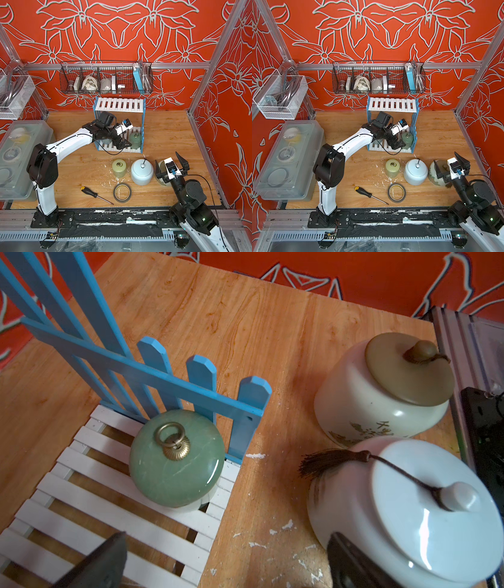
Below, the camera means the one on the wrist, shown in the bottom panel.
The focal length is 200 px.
the olive lid near (385, 383) width = 2.5 in
the olive lid near (385, 383)/the sage green canister near (176, 459) closer to camera = The sage green canister
